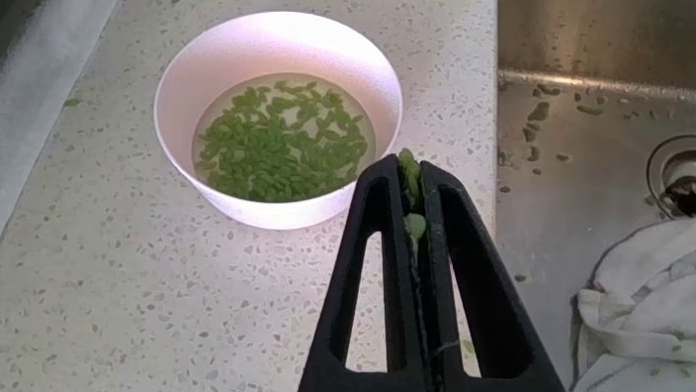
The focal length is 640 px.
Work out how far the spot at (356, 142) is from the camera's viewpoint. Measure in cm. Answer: 32.9 cm, roughly.
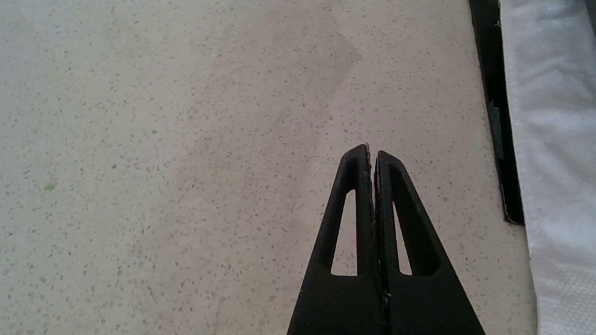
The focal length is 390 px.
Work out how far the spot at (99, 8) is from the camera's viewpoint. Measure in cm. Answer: 45.1 cm, roughly.
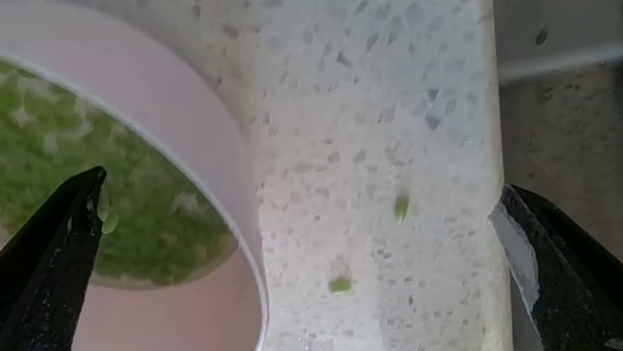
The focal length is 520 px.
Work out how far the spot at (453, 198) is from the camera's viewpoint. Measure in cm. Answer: 15.1 cm, roughly.
